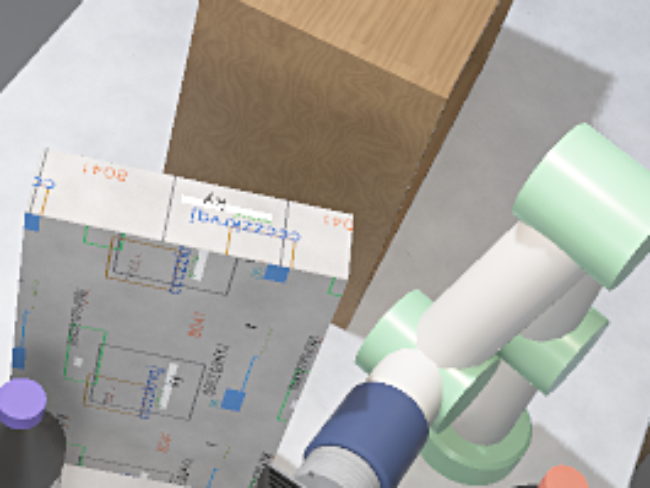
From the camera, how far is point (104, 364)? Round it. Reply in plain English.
Point (104, 364) is at a depth of 91 centimetres.

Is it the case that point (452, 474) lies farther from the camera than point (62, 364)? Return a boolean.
True

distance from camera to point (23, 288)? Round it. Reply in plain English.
The distance between the camera and point (23, 288) comes out to 85 centimetres.

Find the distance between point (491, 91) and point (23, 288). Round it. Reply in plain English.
Taking depth into account, point (491, 91) and point (23, 288) are 68 centimetres apart.

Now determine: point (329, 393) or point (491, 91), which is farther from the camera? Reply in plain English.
For point (329, 393) versus point (491, 91), the deeper object is point (491, 91).

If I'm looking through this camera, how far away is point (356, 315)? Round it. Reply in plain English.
Point (356, 315) is at a depth of 117 centimetres.

